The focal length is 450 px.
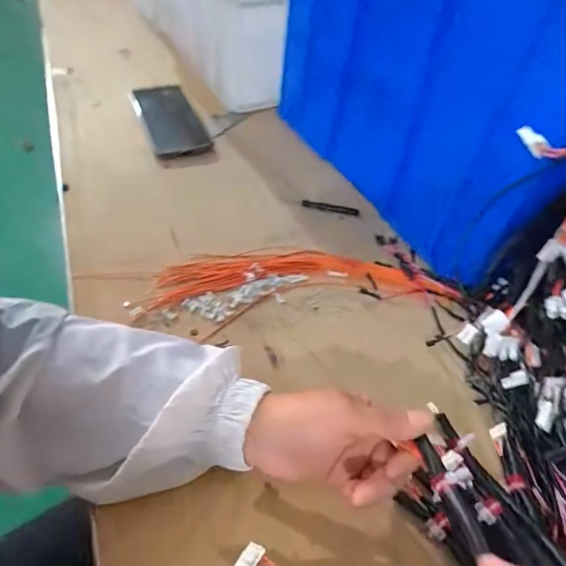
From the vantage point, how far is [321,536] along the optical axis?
317mm

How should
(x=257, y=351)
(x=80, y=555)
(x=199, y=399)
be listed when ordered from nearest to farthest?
(x=199, y=399) < (x=257, y=351) < (x=80, y=555)

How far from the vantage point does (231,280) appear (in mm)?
454

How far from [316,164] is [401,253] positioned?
17.7 centimetres

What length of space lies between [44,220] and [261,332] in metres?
1.490

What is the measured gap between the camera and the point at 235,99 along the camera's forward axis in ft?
3.399

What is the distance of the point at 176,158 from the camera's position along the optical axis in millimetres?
570

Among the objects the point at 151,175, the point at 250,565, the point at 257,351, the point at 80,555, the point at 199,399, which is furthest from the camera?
the point at 151,175

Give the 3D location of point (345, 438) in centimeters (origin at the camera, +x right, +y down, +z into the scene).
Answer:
(4.0, 10.1, 29.1)

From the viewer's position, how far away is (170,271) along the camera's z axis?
1.474 ft

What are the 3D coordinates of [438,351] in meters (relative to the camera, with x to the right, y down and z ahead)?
(0.145, 0.064, 0.422)

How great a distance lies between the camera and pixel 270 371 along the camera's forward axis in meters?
0.401

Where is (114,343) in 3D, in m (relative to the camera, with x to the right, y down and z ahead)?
(-0.121, 0.044, 0.325)

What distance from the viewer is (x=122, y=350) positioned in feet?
1.060

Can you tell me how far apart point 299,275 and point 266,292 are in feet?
0.137

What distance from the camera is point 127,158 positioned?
59.8 cm

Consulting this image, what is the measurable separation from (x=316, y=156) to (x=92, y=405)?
0.426 meters

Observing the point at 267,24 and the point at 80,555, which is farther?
the point at 267,24

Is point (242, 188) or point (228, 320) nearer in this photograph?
point (228, 320)

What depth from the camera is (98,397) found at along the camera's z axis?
1.004ft

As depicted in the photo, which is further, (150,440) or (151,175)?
(151,175)

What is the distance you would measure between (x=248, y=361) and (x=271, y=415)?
0.102m

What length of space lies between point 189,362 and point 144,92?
1.601 ft
